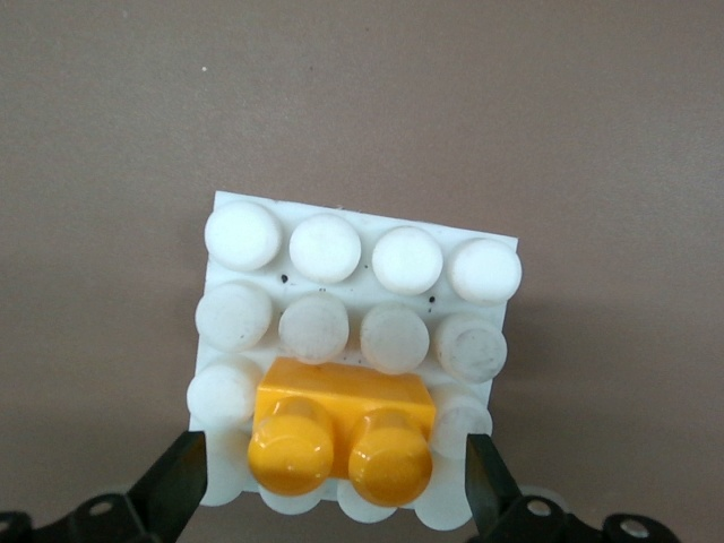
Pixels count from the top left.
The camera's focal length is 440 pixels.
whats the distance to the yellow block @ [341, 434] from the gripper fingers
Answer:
That's about 0.015 m.
